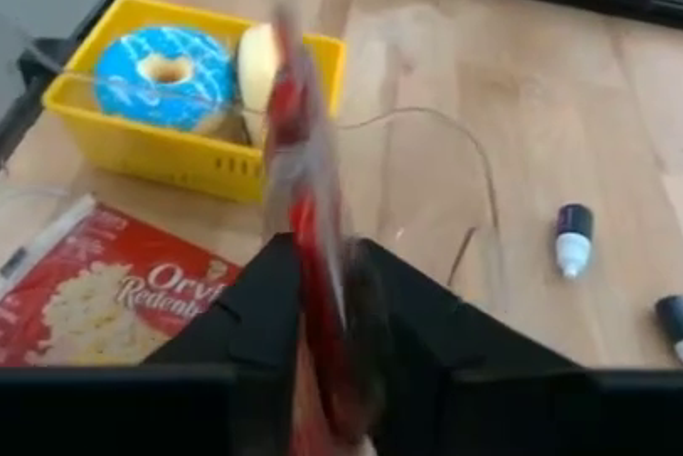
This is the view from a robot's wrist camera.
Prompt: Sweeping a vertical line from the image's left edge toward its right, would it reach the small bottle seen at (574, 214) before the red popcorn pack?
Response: no

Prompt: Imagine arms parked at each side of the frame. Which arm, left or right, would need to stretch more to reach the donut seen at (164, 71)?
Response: right

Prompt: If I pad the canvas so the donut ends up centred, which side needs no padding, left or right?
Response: right

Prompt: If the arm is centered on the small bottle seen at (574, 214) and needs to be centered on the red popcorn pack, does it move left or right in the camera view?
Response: left

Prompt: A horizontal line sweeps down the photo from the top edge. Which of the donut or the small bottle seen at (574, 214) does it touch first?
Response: the donut

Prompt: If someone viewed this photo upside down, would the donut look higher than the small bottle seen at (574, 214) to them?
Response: no

